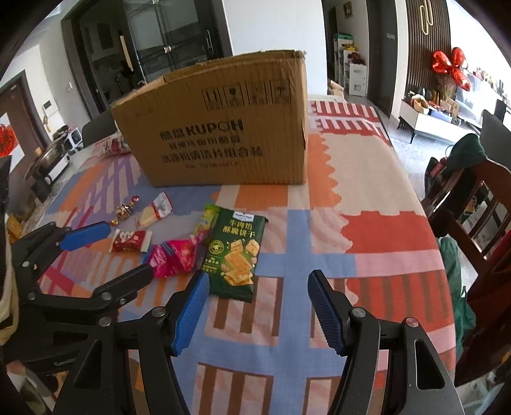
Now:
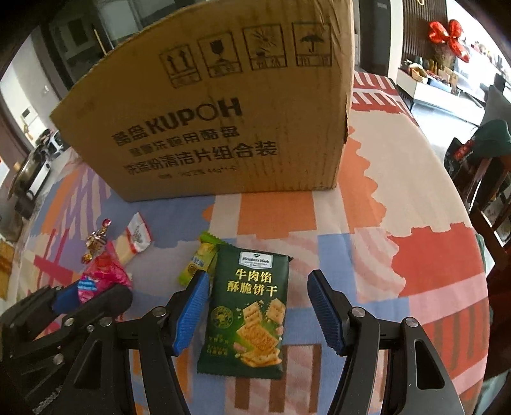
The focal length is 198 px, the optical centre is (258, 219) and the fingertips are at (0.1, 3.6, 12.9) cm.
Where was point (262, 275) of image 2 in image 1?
[246, 225]
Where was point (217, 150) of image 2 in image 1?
[226, 150]
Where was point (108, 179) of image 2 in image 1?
[145, 165]
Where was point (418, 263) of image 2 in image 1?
[365, 233]
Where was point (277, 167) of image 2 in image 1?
[263, 164]
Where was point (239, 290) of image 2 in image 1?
[230, 231]
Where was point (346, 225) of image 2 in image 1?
[308, 205]
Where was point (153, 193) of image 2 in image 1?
[177, 179]
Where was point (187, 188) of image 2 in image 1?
[203, 178]
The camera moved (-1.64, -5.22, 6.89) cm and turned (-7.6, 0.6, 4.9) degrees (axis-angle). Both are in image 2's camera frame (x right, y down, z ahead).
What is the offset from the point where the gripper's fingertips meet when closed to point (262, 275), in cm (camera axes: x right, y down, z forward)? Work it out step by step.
Same point in image 1: (246, 225)
Lens distortion: small
Corrected for the turn = (246, 225) rotated by (7.6, -0.6, -4.9) degrees = (243, 200)
Disparity in y = 200 - 275 = -75 px
Pixels from centre = 200 - 219 = -19 px
Depth = (focal length * move down - pixels from centre * move ahead) / disparity = (198 * (-5.22) - (-19) * 6.89) / (-75) = (-1033.56 - (-130.91)) / (-75) = -902.65 / (-75) = 12.0 cm
Right of the camera = (x - centre x) * depth / focal length = (262 - 258) * 12.0 / 198 = 0.2 cm
Down from the camera = (y - centre y) * depth / focal length = (275 - 219) * 12.0 / 198 = 3.4 cm
Offset = (right, down, depth) - fingertips = (0.2, 3.4, 12.0) - (0.1, 3.6, 12.9) = (0.1, -0.2, -0.9) cm
If I closed now, would that point be between the fingertips? yes
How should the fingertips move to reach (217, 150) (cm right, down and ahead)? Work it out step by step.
Same point in image 1: (226, 150)
Lens distortion: small
Corrected for the turn = (226, 150) rotated by (7.6, -0.6, -4.9) degrees = (215, 122)
Disparity in y = 122 - 150 = -28 px
Pixels from centre = 122 - 219 = -97 px
Depth = (focal length * move down - pixels from centre * move ahead) / disparity = (198 * (-5.22) - (-97) * 6.89) / (-28) = (-1033.56 - (-668.33)) / (-28) = -365.23 / (-28) = 13.0 cm
Right of the camera ≈ -2.9 cm
Down from the camera ≈ -4.8 cm
Offset = (right, down, depth) - fingertips = (-2.9, -4.8, 13.0) - (0.1, 3.6, 12.9) = (-3.0, -8.4, 0.1) cm
If I closed now, would that point be between the fingertips? no
